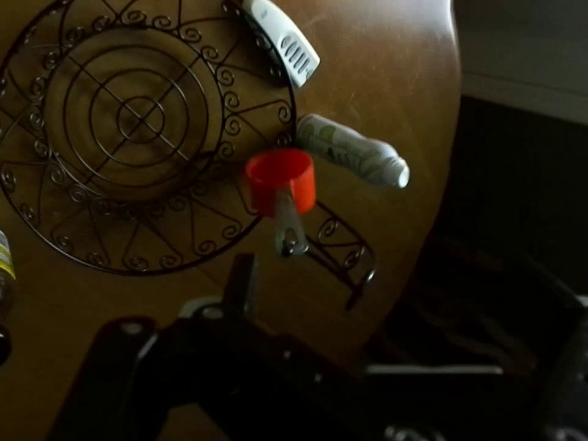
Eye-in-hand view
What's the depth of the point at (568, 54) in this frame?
About 105.8 cm.
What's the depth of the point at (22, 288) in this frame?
About 54.7 cm.
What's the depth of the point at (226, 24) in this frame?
About 54.4 cm.
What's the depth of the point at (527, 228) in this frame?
About 119.8 cm.
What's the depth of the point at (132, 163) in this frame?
About 54.8 cm.
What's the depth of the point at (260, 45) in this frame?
About 57.5 cm.
